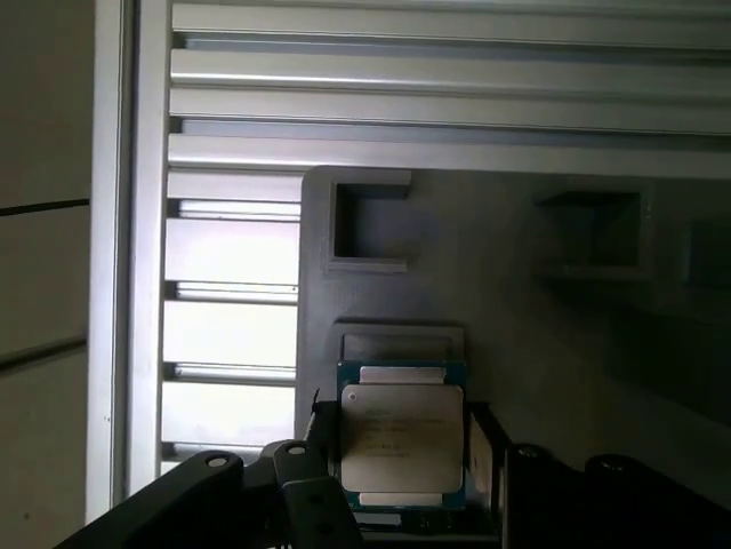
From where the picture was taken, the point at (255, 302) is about 0.22 m away.
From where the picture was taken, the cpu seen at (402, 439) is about 0.15 m away.
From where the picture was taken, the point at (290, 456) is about 0.11 m away.
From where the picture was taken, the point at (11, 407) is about 1.06 m away.
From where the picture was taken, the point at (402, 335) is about 0.20 m away.
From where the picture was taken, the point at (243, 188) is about 0.22 m away.
